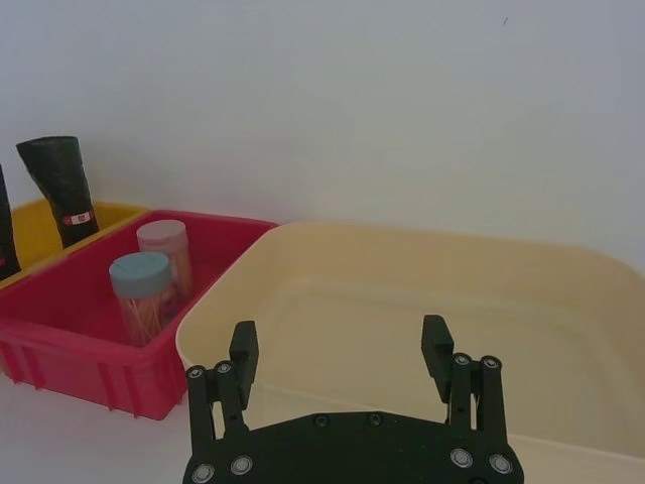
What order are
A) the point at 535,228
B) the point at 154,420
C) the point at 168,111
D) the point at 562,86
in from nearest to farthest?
the point at 154,420 < the point at 562,86 < the point at 535,228 < the point at 168,111

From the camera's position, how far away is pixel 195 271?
0.484 meters

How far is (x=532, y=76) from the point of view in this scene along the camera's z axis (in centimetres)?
34.1

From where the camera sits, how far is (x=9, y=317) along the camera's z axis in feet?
1.083

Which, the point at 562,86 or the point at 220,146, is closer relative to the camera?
the point at 562,86

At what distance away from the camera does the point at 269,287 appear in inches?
16.69

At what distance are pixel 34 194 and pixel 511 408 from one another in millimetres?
650

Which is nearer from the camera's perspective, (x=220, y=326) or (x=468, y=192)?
(x=220, y=326)

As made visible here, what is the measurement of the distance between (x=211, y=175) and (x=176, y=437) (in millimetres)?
293

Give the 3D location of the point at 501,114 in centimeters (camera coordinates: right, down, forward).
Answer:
(16.2, -11.7, 36.0)

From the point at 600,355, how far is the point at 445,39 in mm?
308

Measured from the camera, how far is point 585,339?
1.170ft

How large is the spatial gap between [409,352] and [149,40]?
0.422 m

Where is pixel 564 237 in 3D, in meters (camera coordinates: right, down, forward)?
(0.234, -0.005, 0.382)

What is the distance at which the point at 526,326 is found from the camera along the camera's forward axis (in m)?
0.375

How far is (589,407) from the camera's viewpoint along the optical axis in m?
0.299

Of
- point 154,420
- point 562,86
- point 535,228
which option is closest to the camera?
point 154,420

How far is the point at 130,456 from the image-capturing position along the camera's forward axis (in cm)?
27.7

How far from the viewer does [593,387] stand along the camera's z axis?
12.31 inches

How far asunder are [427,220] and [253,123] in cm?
21.7

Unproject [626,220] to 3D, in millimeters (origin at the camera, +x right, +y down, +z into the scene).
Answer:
(279, -20, 362)

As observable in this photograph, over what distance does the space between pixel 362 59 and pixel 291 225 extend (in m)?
0.184
